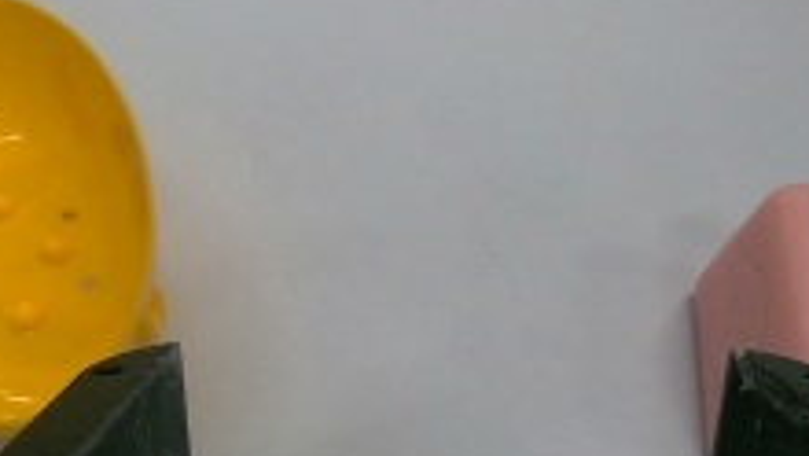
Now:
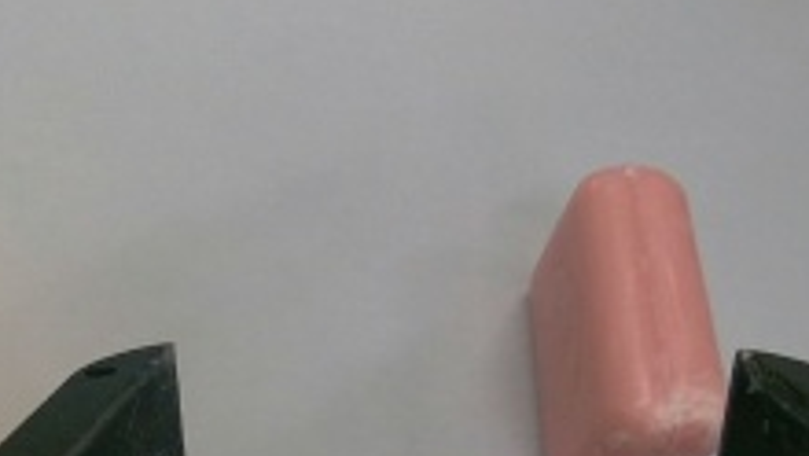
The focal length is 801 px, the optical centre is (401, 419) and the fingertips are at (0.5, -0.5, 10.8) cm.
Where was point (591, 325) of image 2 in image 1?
[779, 307]
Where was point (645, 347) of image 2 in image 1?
out of view
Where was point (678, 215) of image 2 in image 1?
out of view
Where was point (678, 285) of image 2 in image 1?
out of view
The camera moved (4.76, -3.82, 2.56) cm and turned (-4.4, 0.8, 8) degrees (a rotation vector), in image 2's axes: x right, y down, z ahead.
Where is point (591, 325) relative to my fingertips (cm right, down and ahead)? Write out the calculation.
Same point in image 1: (779, 307)
Lens distortion: small
Corrected for the turn = (779, 307) rotated by (4.4, -0.8, -8) degrees = (748, 193)
Disparity in x = 748 - 591 = 157 px
Pixels from centre = 748 - 401 = 347 px
Depth = (focal length * move right - pixels from centre * move ahead) / disparity = (801 * 4.76 - 347 * 2.56) / 157 = (3812.76 - 888.32) / 157 = 2924.44 / 157 = 18.6 cm
Right of the camera = (x - centre x) * depth / focal length = (591 - 401) * 18.6 / 801 = 4.4 cm
Down from the camera = (y - centre y) * depth / focal length = (325 - 419) * 18.6 / 801 = -2.2 cm
Offset = (right, down, depth) - fingertips = (4.4, -2.2, 18.6) - (0.5, -0.5, 10.8) = (3.9, -1.7, 7.8) cm
Between the fingers? no
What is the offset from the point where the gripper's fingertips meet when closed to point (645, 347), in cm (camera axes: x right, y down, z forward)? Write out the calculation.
Same point in image 1: out of view, so can't triangulate
Depth ≈ 17.5 cm
Right of the camera = (x - centre x) * depth / focal length = (645 - 401) * 17.5 / 801 = 5.3 cm
Down from the camera = (y - centre y) * depth / focal length = (347 - 419) * 17.5 / 801 = -1.6 cm
Offset = (right, down, depth) - fingertips = (5.3, -1.6, 17.5) - (0.5, -0.5, 10.8) = (4.8, -1.1, 6.7) cm
Between the fingers? no
